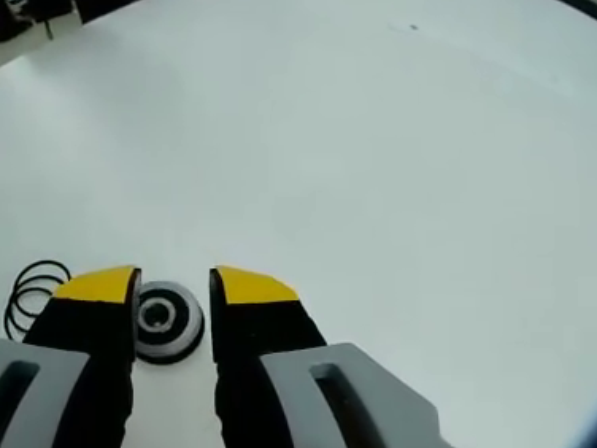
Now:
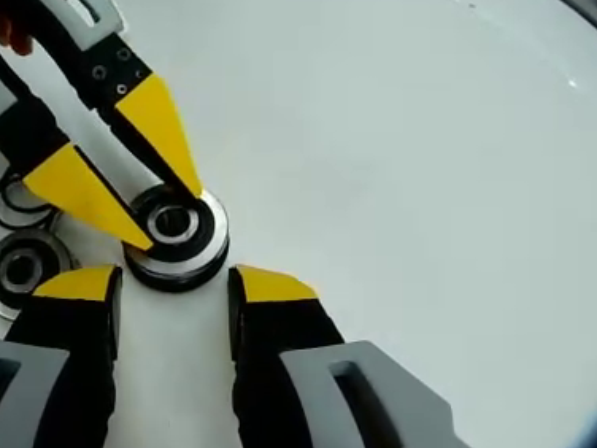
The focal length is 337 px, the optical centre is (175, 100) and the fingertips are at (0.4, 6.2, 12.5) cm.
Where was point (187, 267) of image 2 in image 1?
[173, 346]
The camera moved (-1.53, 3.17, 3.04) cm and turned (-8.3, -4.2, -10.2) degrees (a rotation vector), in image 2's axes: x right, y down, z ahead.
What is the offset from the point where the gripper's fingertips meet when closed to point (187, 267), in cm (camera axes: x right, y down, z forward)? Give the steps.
Same point in image 1: (173, 346)
Lens distortion: too large to triangulate
Depth ~ 11.1 cm
Right of the camera ~ 0.4 cm
Down from the camera ~ 6.0 cm
From the fingertips = (right, down, depth) - fingertips = (0.4, 6.0, 11.1) - (0.4, 6.2, 12.5) = (0.0, -0.2, -1.4) cm
Between the fingers? yes
